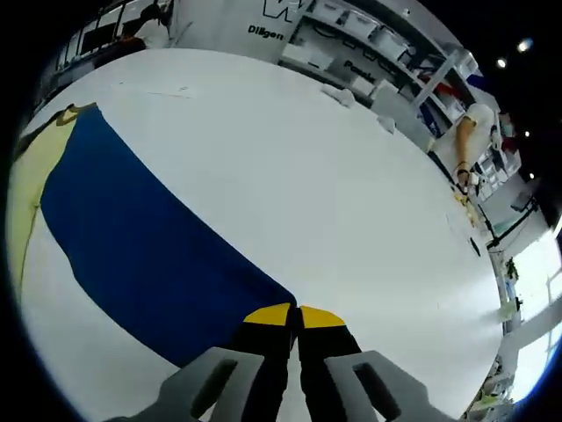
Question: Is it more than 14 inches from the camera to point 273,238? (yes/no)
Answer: no

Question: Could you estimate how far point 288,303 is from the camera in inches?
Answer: 4.1 inches

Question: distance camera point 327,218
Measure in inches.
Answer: 7.5 inches

